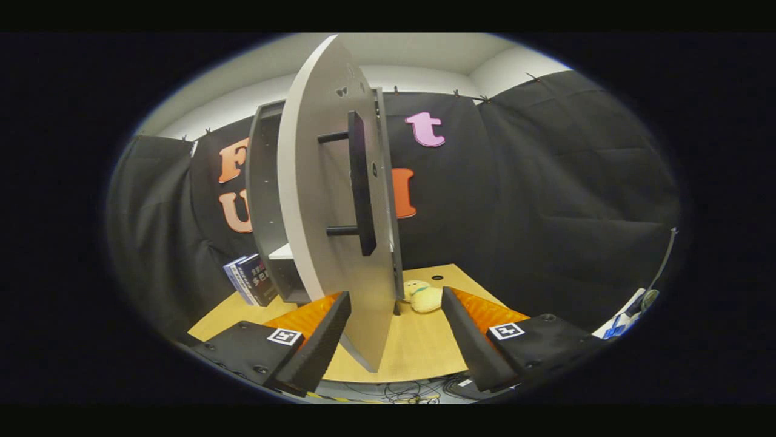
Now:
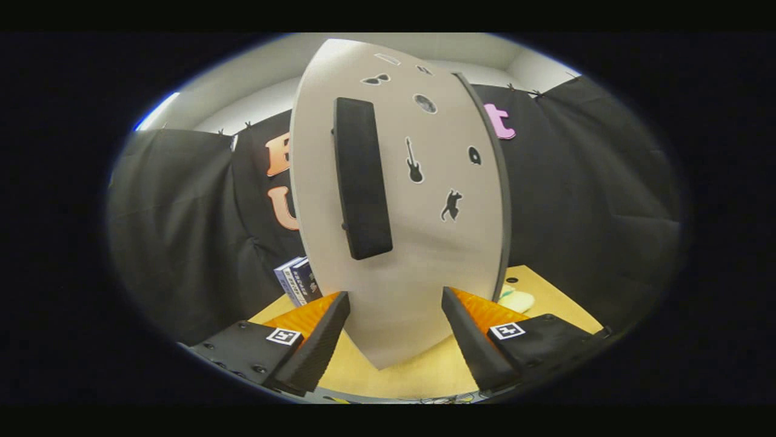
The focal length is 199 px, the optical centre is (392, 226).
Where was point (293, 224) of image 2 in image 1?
[241, 227]
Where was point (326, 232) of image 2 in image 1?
moved
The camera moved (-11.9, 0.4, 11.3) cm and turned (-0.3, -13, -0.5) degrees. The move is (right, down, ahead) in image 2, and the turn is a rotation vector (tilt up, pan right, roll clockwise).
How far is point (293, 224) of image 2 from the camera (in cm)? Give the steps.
Match in image 1: (241, 227)
Lens distortion: too large to triangulate
Estimated depth ≈ 82.0 cm
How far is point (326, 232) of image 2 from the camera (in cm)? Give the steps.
Match in image 1: it moved, so can't triangulate
Estimated depth ≈ 14.2 cm
